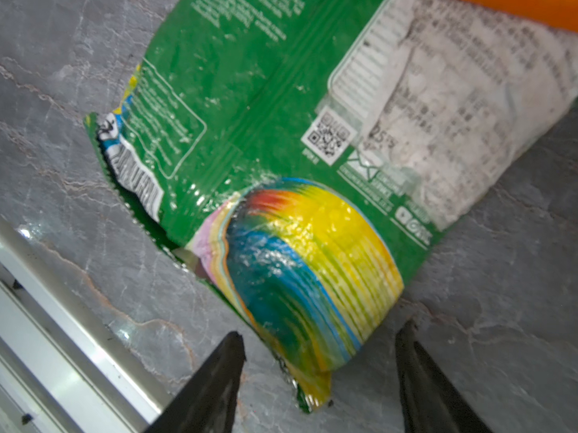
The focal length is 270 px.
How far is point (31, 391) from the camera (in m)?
0.136
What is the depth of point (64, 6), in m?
0.127
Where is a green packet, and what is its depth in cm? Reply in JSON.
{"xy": [334, 101], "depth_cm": 7.6}
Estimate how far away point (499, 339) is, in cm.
9.7
